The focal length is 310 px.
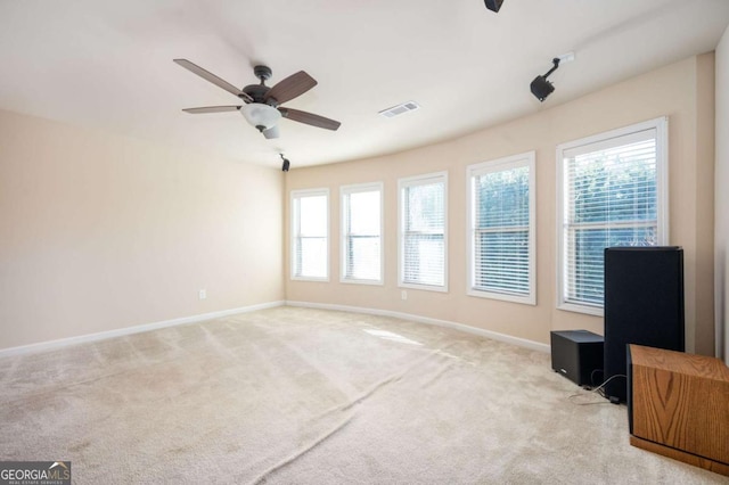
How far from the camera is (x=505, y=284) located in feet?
12.5

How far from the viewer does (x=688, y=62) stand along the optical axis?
247 cm

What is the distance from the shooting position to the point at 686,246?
2475mm

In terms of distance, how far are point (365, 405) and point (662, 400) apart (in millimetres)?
1815

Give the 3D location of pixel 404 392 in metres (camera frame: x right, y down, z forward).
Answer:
(0.33, 1.21, 2.54)

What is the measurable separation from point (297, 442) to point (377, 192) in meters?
3.99

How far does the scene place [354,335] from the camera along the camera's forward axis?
4.10 m

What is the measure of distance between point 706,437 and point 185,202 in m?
5.78

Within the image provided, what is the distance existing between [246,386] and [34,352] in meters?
2.77

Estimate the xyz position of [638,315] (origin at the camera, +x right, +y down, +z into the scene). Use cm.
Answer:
(195, 52, 223)

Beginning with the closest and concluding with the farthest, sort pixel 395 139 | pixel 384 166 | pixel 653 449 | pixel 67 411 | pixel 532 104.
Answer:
1. pixel 653 449
2. pixel 67 411
3. pixel 532 104
4. pixel 395 139
5. pixel 384 166

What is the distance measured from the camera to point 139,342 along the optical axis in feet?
12.6

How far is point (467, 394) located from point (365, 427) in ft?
3.00

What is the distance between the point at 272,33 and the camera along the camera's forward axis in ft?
7.03

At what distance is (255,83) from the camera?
2.83 meters

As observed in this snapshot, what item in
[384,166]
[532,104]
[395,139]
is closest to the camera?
[532,104]

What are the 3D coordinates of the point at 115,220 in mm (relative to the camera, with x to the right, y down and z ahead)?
(-3266, -291, 4125)

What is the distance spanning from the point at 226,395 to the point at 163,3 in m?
2.71

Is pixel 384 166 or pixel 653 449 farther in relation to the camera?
pixel 384 166

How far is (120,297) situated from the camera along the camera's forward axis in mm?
4141

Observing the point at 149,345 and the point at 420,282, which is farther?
the point at 420,282

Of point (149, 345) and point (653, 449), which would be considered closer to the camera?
point (653, 449)

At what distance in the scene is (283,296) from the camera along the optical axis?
618 cm
